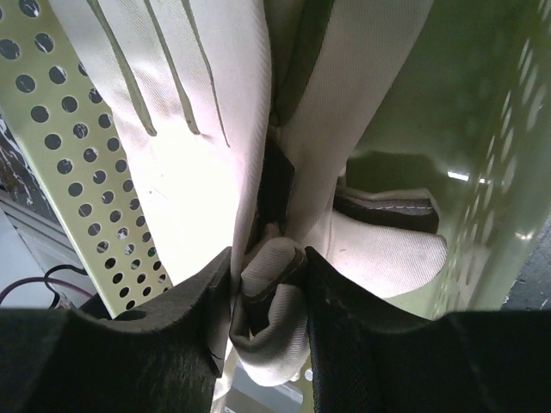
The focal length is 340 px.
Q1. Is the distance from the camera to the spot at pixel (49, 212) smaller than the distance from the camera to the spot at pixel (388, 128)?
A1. No

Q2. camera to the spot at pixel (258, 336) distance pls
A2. That's 0.108 m.

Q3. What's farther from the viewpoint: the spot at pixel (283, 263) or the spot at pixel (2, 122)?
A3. The farther one is the spot at pixel (2, 122).

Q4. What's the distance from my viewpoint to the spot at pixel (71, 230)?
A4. Depth: 0.203 m.

